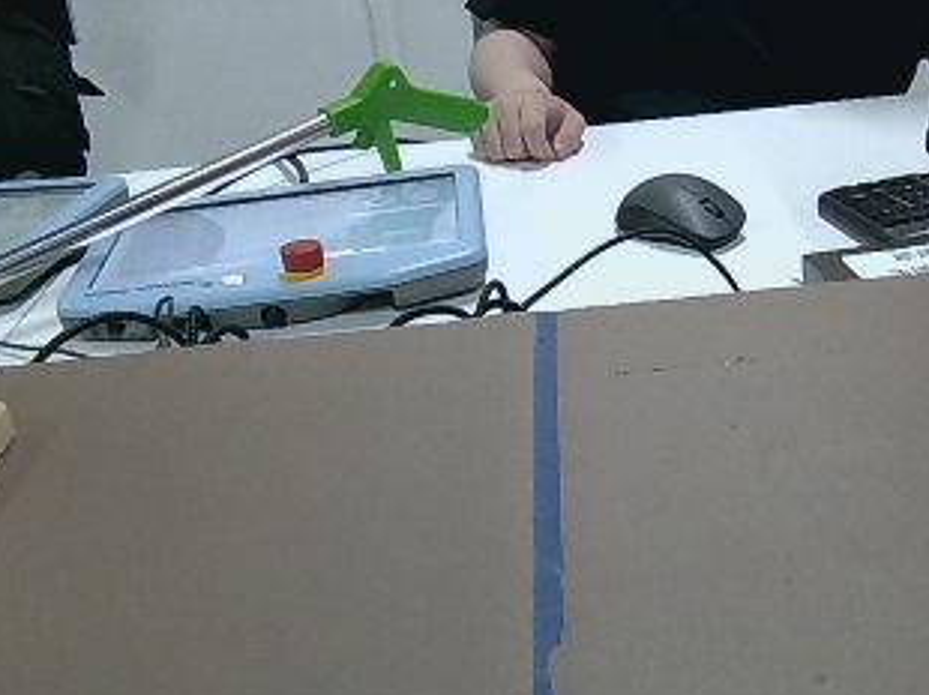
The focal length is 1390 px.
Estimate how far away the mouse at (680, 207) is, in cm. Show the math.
Actual span: about 9.0 cm
Edges: (628, 197), (743, 219)
Apparent span = sqrt((743 - 628)^2 + (219 - 197)^2) = 117 px
Depth = focal length * actual span / apparent span = 1390 * 9.0 / 117 = 106.9 cm
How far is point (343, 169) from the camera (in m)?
1.186
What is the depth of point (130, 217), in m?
1.006
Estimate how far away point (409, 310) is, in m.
0.955
